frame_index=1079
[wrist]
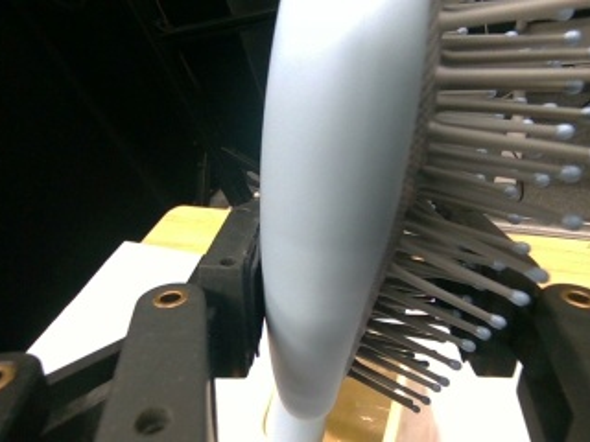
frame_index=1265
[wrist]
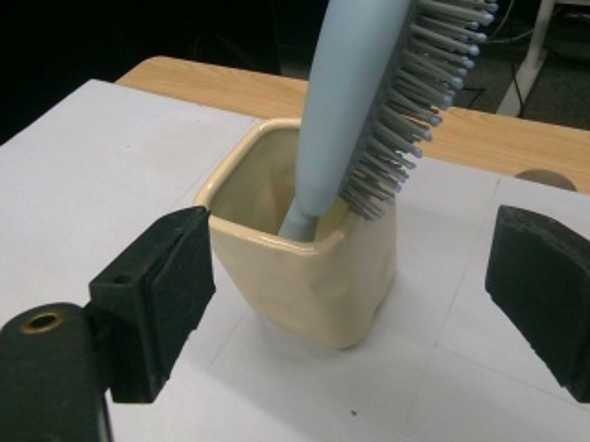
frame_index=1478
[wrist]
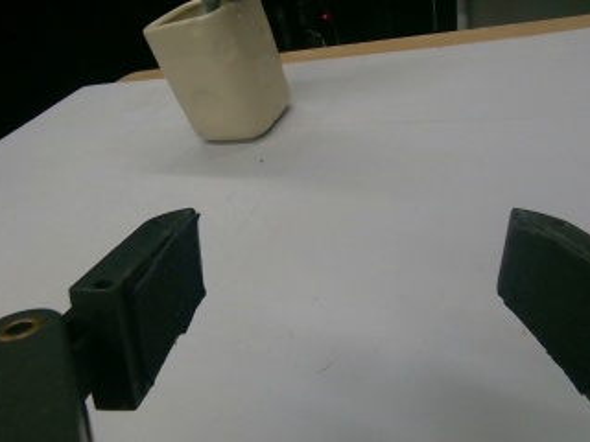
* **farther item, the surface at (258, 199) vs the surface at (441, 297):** the surface at (258, 199)
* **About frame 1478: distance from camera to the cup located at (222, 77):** 31.9 centimeters
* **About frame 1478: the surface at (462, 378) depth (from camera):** 15.6 centimeters
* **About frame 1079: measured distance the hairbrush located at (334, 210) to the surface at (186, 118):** 156.8 centimeters
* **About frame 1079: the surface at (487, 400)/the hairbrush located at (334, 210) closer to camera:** the hairbrush located at (334, 210)
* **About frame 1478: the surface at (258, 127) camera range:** 35.1 centimeters
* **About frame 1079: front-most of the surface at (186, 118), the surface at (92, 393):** the surface at (92, 393)
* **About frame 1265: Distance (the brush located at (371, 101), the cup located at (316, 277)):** 8.0 centimeters
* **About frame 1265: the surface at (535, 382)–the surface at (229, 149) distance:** 30.9 centimeters
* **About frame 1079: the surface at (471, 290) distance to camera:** 7.9 centimeters
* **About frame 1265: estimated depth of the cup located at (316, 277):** 17.4 centimeters
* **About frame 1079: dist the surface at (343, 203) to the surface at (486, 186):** 2.8 centimeters
